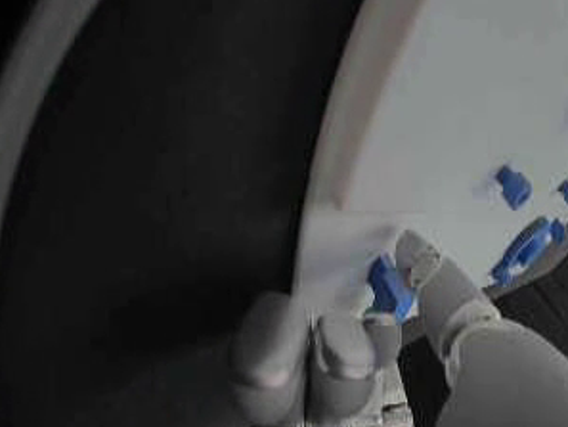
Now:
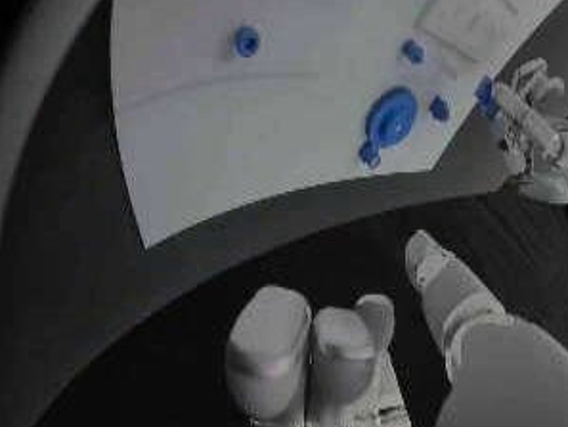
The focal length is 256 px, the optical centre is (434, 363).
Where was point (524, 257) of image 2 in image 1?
[560, 324]
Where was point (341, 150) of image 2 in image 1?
[482, 271]
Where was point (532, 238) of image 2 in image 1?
[565, 303]
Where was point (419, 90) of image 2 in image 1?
[549, 217]
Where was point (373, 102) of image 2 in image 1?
[521, 231]
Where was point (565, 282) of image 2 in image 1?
out of view
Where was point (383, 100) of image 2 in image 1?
[530, 230]
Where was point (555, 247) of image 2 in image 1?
out of view
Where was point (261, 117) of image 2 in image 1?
[451, 248]
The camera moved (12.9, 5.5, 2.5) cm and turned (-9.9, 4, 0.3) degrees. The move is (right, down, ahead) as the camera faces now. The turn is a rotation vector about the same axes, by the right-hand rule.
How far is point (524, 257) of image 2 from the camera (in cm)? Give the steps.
In image 1: (560, 324)
Lens distortion: too large to triangulate
Estimated depth ≈ 141.1 cm
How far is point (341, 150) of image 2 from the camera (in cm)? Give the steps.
In image 1: (482, 271)
Lens distortion: too large to triangulate
Estimated depth ≈ 22.1 cm
